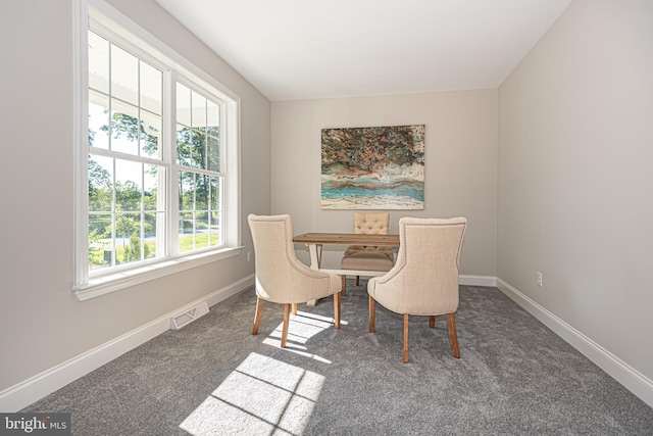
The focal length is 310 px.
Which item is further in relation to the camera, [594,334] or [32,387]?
[594,334]

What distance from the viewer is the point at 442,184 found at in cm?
424

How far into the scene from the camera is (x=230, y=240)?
368 centimetres

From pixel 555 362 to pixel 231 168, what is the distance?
11.4 ft

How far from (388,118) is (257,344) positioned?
3.43 meters

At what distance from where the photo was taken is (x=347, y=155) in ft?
14.6

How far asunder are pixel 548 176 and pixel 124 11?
11.7 ft

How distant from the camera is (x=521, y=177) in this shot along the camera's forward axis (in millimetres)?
3289

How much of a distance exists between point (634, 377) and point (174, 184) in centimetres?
343

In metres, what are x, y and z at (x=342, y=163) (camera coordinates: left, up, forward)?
(-0.23, 0.79, 4.48)

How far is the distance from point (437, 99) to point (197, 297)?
3.87 metres

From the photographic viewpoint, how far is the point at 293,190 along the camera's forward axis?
15.3ft

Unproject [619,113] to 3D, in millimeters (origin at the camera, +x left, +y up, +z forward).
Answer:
(-1749, 621, 1832)

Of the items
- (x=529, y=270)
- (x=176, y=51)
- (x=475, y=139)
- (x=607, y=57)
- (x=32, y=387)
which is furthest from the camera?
(x=475, y=139)

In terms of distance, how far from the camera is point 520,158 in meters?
3.31

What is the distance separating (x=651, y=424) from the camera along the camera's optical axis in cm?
144

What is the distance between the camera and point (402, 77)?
379 cm

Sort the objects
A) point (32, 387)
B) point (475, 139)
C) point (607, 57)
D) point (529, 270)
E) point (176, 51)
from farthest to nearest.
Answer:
point (475, 139) → point (529, 270) → point (176, 51) → point (607, 57) → point (32, 387)

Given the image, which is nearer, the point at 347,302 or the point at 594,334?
the point at 594,334

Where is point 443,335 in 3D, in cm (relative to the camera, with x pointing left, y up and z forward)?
(-94, -94, 246)

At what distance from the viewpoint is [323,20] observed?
2.66 metres

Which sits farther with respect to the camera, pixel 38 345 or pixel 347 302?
pixel 347 302

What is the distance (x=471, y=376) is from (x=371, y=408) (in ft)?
2.35
